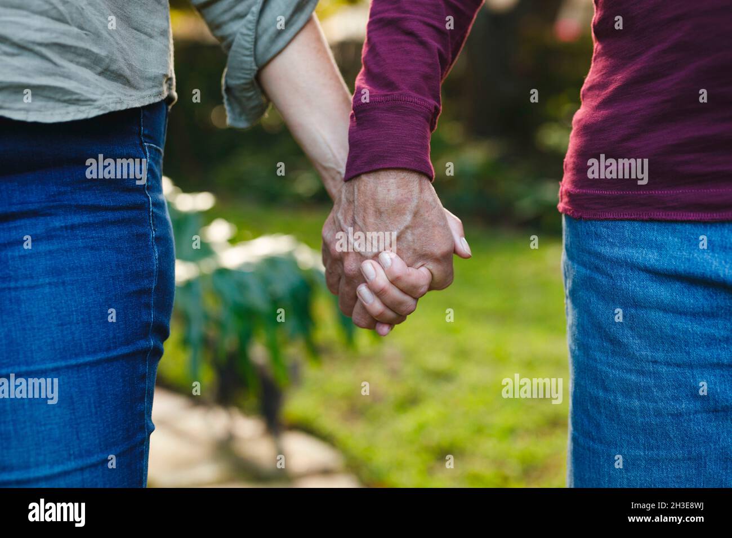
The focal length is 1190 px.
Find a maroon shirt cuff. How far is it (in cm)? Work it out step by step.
Position in the image: (390, 135)
Edges: (348, 151), (434, 118)
Apparent size = √((434 - 348)² + (151 - 118)²) = 92 px
Actual size ≈ 9.0 cm
Distance from the camera = focal length × actual size / apparent size = 1190 × 9.0 / 92 = 116.4 cm
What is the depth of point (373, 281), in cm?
120.1
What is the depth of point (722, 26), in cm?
105.7
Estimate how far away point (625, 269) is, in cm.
111.0
